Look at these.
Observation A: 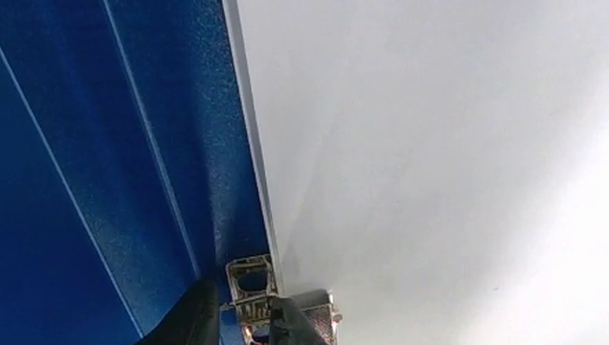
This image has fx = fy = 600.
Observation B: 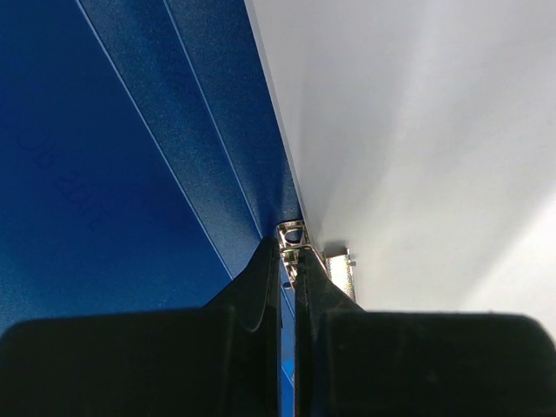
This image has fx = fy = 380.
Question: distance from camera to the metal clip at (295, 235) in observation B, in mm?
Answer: The depth at the metal clip at (295, 235) in observation B is 144mm.

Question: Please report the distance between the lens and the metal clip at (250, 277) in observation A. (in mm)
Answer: Measured from the camera, the metal clip at (250, 277) in observation A is 137mm away.

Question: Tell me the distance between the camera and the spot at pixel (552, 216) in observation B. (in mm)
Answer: The distance from the camera to the spot at pixel (552, 216) in observation B comes out to 147mm.

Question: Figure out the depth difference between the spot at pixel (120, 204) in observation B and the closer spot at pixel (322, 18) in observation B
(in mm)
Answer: The camera's distance to the spot at pixel (120, 204) in observation B is greater than its distance to the spot at pixel (322, 18) in observation B by 28mm.

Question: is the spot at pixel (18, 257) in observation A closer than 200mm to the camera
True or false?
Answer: True.

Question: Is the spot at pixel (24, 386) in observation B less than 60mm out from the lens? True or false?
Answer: True.

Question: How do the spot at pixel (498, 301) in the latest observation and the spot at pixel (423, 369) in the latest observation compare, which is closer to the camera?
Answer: Of the spot at pixel (423, 369) in the latest observation and the spot at pixel (498, 301) in the latest observation, the one nearer the lens is the spot at pixel (423, 369) in the latest observation.

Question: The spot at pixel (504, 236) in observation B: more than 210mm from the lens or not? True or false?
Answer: False.

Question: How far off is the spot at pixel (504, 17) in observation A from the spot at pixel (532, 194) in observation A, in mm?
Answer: The estimated distance from the spot at pixel (504, 17) in observation A to the spot at pixel (532, 194) in observation A is 53mm.

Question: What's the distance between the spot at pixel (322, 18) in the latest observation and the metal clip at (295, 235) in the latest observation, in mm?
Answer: distance from the spot at pixel (322, 18) in the latest observation to the metal clip at (295, 235) in the latest observation is roughly 76mm

